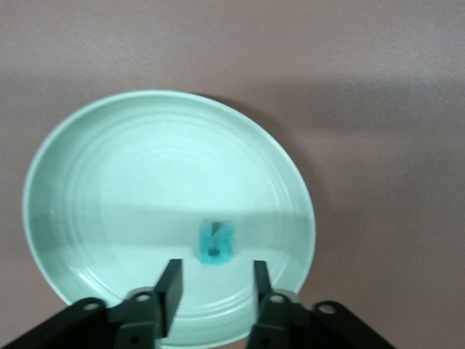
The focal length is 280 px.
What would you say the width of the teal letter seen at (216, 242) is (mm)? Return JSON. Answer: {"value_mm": 28}
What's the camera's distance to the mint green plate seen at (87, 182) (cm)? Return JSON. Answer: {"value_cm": 20.3}
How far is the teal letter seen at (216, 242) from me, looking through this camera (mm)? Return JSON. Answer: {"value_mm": 206}
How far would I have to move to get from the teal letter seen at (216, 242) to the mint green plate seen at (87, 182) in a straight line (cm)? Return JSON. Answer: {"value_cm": 10.3}
